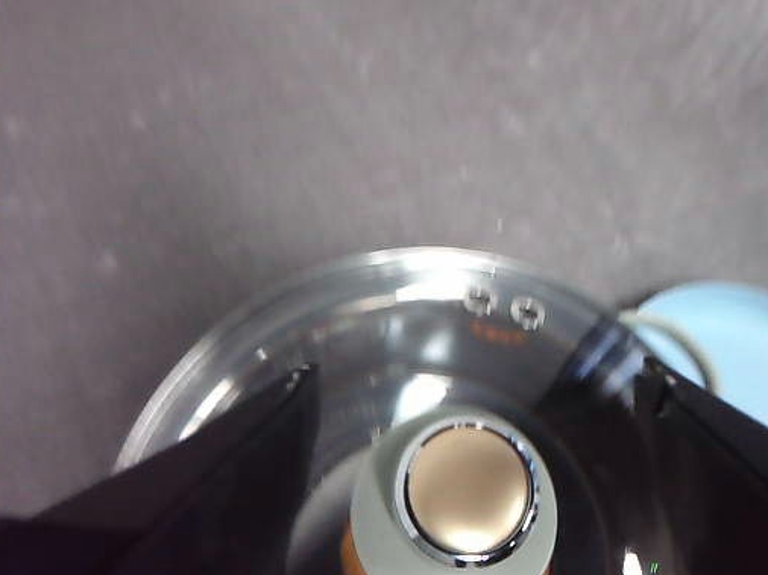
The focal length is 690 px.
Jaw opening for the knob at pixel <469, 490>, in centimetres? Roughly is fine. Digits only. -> 4
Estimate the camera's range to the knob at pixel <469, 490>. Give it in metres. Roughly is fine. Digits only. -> 0.21
